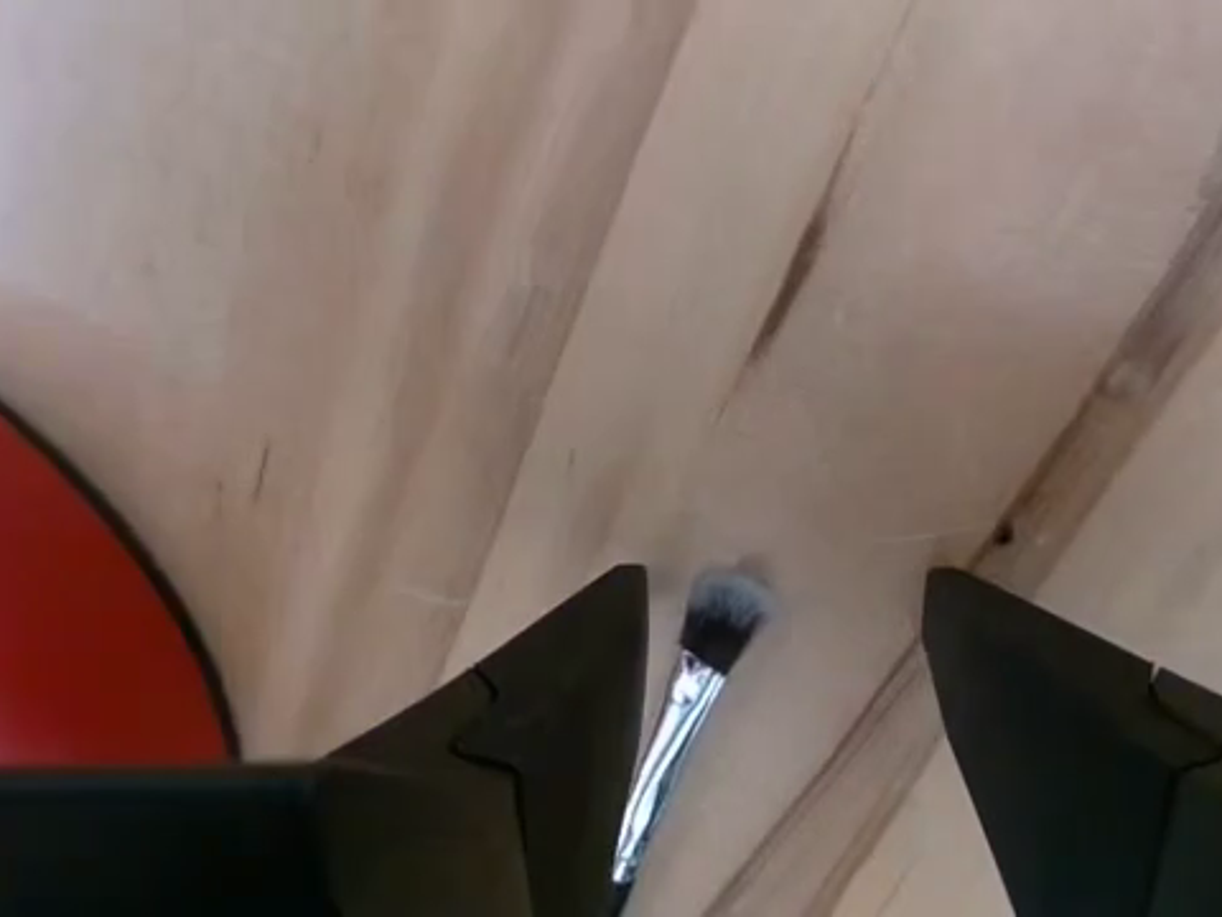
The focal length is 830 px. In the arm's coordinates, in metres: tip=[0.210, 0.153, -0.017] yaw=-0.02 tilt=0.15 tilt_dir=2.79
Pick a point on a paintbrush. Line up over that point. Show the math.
Paintbrush: pixel (729, 597)
Going straight down, the gripper lands at: (793, 610)
Error right in the picture ≈ -0.008 m
Error up in the picture ≈ 0.003 m
Picture right, in the arm's axes = (cos(yaw), sin(yaw)) = (cos(-0.02), sin(-0.02)) = (1.000, -0.020)
Picture up, in the arm's axes = (-sin(yaw), cos(yaw)) = (0.020, 1.000)
Move = error right · picture right + error up · picture up = -0.008 · (1.000, -0.020) + 0.003 · (0.020, 1.000) = (-0.008, 0.003) m
Goal = tip + move = (0.210, 0.153) + (-0.008, 0.003) = (0.202, 0.156) m
Distance to move = √((-0.008)² + 0.003²) = 0.009 m
Lined up before the move (within 0.02 m)? 0.009 < 0.02, so yes
